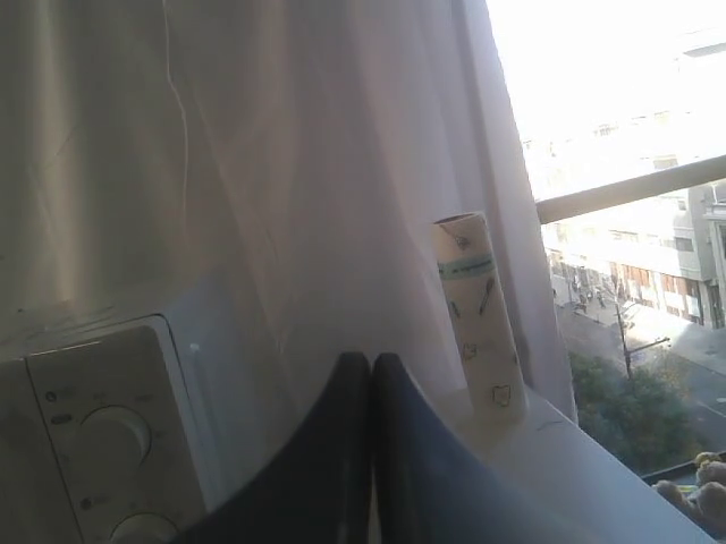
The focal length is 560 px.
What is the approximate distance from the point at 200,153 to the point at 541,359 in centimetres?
52.8

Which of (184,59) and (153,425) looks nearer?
(153,425)

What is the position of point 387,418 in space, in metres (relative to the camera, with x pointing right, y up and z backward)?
(0.004, -0.028, -0.090)

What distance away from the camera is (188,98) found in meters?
0.687

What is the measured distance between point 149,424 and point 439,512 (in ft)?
1.149

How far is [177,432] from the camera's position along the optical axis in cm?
37.3

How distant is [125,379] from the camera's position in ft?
1.199

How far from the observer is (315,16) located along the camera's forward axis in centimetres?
69.6

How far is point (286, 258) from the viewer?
71.8 cm

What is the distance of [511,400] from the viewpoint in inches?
26.21

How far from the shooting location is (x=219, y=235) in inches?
27.79

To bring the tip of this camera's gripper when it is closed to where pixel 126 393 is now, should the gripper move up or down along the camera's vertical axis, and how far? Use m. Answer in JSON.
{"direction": "down", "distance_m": 0.063}

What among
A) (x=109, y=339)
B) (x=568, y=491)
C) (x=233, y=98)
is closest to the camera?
(x=109, y=339)

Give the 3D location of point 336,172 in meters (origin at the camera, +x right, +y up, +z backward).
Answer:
(-0.033, 0.093, -0.715)

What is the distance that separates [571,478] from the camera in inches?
20.49

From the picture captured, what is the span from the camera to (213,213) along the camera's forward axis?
2.304ft

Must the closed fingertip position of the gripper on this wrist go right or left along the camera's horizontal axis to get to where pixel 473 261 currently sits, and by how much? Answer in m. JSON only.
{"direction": "right", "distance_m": 0.126}

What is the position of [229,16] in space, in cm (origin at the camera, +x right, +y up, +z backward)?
(-16.3, 28.3, -69.5)

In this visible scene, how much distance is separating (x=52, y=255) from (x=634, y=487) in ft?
2.152

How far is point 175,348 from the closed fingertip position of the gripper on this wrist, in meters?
0.314

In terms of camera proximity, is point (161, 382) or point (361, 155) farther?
point (361, 155)

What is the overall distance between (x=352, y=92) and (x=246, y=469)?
0.452 meters

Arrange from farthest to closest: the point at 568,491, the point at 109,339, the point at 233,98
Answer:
the point at 233,98 > the point at 568,491 > the point at 109,339

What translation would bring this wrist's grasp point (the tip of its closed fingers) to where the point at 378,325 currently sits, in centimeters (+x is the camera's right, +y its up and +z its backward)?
(2.0, -7.5, -62.9)

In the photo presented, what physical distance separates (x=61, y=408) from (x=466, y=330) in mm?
435

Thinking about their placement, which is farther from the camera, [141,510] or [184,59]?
[184,59]

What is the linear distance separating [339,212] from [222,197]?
14.8cm
